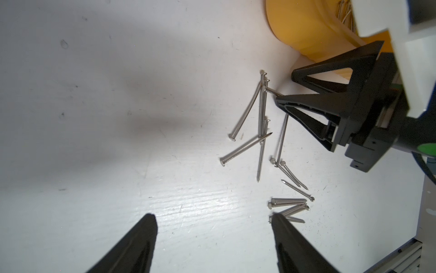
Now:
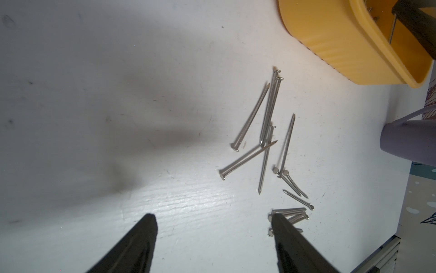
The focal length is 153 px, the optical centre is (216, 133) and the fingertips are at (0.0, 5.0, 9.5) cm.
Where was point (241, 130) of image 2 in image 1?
[237, 122]
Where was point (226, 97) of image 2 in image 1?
[224, 94]
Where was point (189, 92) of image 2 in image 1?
[192, 91]
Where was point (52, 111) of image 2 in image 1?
[90, 107]
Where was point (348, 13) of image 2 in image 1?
[322, 21]
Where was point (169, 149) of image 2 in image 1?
[177, 138]
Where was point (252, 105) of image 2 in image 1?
[247, 101]
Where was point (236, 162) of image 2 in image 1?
[235, 151]
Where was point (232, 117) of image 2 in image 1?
[229, 112]
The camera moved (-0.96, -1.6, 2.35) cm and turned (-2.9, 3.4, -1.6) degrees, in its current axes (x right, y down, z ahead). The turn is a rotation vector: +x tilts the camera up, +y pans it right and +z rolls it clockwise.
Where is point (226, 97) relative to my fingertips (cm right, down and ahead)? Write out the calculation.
In image 1: (224, 94)
Lens distortion: small, but non-square pixels can throw off triangulation
Estimated depth ~ 13.9 cm
Right of the camera ~ 1.0 cm
Down from the camera ~ -3.1 cm
From the fingertips = (right, down, depth) - fingertips = (1.0, -3.1, 13.9) - (0.0, 5.0, 9.5) = (1.0, -8.1, 4.4) cm
Between the fingers? no
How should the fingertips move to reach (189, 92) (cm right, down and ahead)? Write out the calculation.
In image 1: (192, 91)
Lens distortion: small, but non-square pixels can throw off triangulation
Estimated depth ~ 12.3 cm
Right of the camera ~ -2.1 cm
Down from the camera ~ -3.1 cm
From the fingertips = (right, down, depth) - fingertips = (-2.1, -3.1, 12.3) - (0.0, 5.0, 9.5) = (-2.1, -8.1, 2.8) cm
Between the fingers? no
